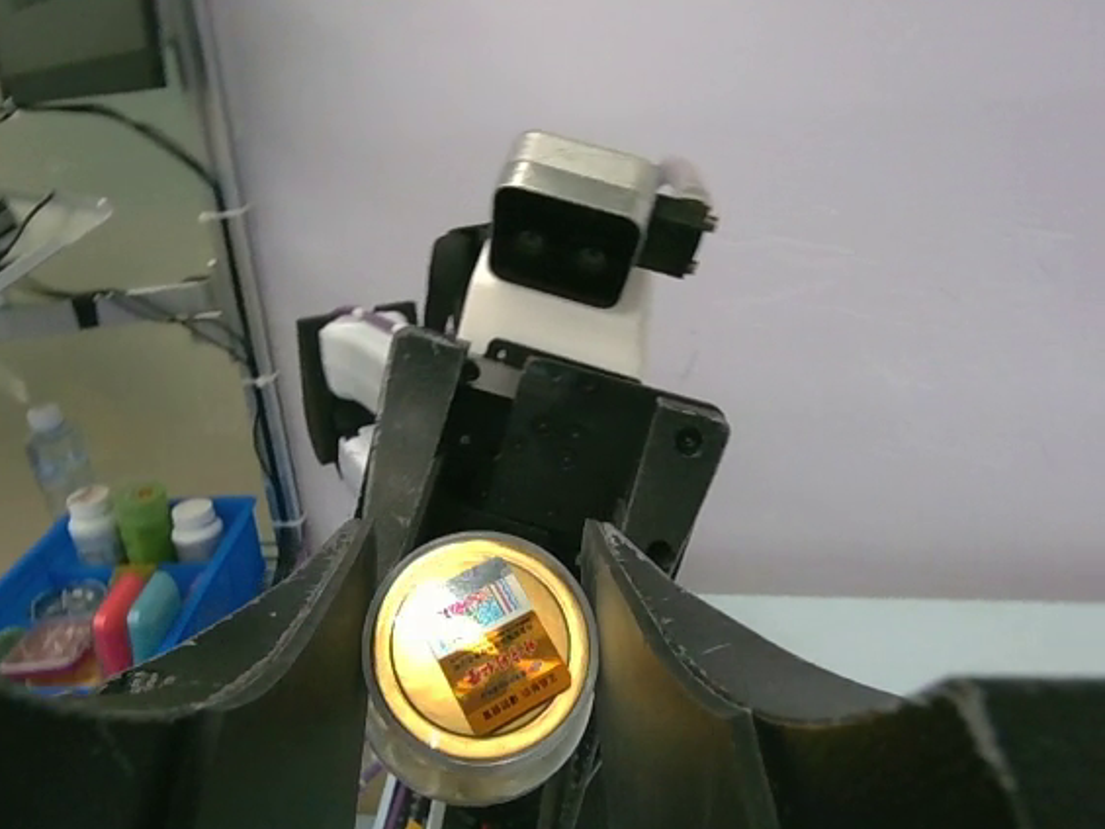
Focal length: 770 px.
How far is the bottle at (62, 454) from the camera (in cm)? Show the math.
Real span: about 6.0 cm
Edges: (31, 467), (86, 445)
Apparent span = sqrt((86 - 31)^2 + (467 - 445)^2) = 59 px
Distance = focal length * real span / apparent span = 770 * 6.0 / 59 = 78.3 cm
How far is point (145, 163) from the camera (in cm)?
67.2
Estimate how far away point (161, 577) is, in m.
0.62
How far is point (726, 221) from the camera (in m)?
0.65
